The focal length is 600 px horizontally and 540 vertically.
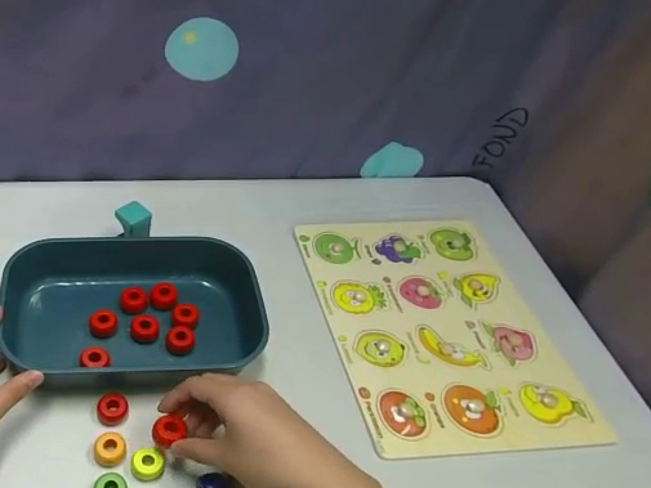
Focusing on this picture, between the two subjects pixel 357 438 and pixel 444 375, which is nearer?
pixel 357 438

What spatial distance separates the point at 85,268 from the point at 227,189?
10.16 inches

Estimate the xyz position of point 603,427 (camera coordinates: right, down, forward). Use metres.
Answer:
(0.240, 0.185, 0.659)

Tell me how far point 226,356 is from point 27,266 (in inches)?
8.84

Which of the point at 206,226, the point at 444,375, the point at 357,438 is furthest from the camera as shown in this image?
the point at 206,226

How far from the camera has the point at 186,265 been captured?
2.007ft

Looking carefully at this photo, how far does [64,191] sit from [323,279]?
0.337m

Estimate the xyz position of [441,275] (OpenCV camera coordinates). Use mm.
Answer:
(121, 38, 737)

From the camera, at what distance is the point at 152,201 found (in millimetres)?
724

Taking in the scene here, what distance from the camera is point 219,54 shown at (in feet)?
1.996

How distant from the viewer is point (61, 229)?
2.147 ft

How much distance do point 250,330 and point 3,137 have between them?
1.204 ft

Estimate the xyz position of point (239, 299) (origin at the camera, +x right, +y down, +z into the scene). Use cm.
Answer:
(-8.2, 6.1, 60.4)

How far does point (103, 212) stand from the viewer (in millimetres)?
694

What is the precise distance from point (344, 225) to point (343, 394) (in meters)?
0.241

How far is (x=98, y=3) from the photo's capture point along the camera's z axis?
51.8 centimetres

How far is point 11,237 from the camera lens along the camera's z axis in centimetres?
62.3

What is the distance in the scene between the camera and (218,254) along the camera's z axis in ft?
1.990

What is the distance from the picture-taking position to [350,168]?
82.3 centimetres

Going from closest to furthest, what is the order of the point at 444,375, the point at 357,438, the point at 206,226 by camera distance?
the point at 357,438 → the point at 444,375 → the point at 206,226

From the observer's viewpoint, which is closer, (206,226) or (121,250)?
(121,250)

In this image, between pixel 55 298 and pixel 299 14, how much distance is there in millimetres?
397
